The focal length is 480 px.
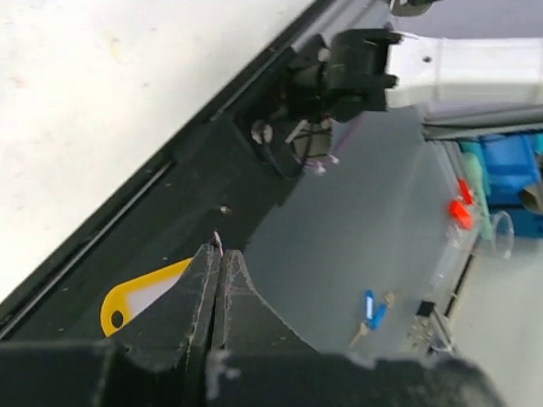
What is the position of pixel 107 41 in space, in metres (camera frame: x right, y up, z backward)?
(-0.152, 0.150, -0.430)

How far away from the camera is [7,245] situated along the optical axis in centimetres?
37.0

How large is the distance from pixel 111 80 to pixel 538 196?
4.315ft

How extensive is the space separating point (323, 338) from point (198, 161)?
0.32 m

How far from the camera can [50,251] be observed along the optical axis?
15.50 inches

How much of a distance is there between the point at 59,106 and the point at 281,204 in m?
0.29

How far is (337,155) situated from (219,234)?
23.9 centimetres

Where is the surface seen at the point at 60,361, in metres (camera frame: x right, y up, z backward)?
(-0.015, -0.011, -0.033)

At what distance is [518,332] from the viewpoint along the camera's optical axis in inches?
92.57

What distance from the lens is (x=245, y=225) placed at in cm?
55.3

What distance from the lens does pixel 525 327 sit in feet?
7.71

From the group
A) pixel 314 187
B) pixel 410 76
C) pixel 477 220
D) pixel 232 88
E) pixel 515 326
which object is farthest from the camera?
pixel 515 326

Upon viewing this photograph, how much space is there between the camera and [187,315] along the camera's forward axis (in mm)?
90

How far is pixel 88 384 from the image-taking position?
0.03 metres

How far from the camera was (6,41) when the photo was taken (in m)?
0.37

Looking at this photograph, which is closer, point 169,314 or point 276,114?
point 169,314

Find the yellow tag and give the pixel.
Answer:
[145, 296]

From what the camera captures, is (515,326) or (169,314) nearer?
(169,314)
